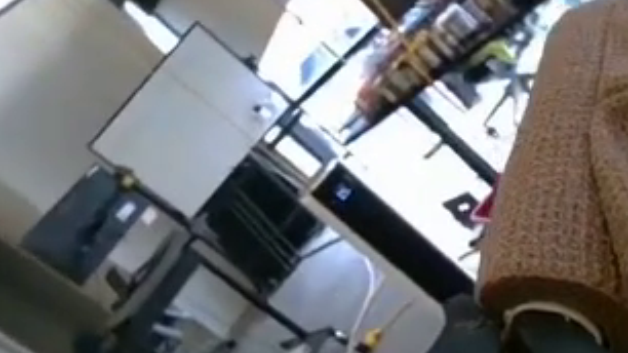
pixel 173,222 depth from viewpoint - 361.4 centimetres.
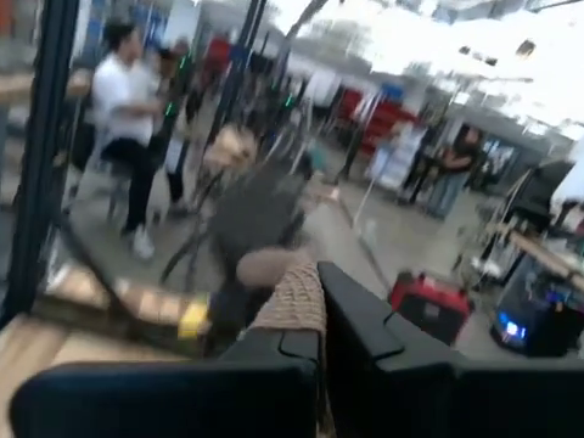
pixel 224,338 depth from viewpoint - 74.0 centimetres.
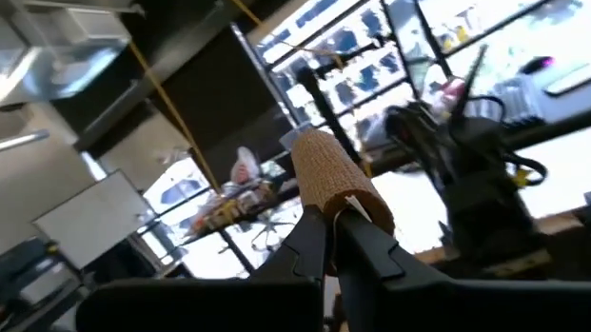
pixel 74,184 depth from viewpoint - 430.0 centimetres.
